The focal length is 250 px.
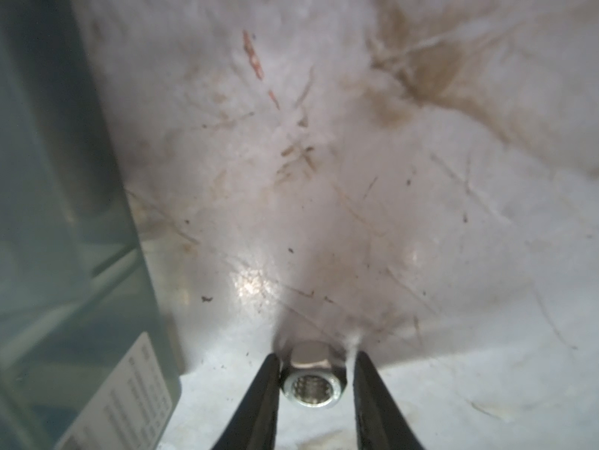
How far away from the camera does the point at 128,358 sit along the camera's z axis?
7.2 centimetres

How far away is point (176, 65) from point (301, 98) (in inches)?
1.23

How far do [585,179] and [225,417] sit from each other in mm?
151

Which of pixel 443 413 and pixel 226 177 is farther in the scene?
pixel 443 413

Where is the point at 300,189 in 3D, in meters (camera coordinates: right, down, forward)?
(0.001, -0.009, 0.072)

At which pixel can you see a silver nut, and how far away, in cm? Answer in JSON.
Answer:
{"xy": [311, 383], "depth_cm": 9.1}

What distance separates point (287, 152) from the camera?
0.223 ft

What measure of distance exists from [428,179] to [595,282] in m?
0.063

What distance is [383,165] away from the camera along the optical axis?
2.60 inches

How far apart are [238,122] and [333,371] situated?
0.263 feet

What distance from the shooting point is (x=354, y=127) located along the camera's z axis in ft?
0.208

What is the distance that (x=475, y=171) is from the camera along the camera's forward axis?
0.064 meters

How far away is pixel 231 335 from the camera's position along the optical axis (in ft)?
0.314

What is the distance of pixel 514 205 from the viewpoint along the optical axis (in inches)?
2.58

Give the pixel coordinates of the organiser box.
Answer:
[40, 233]

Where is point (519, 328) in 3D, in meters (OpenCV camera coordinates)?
(0.075, 0.033, 0.080)

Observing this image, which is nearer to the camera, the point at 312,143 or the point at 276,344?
the point at 312,143

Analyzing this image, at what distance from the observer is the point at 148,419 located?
8.1 cm
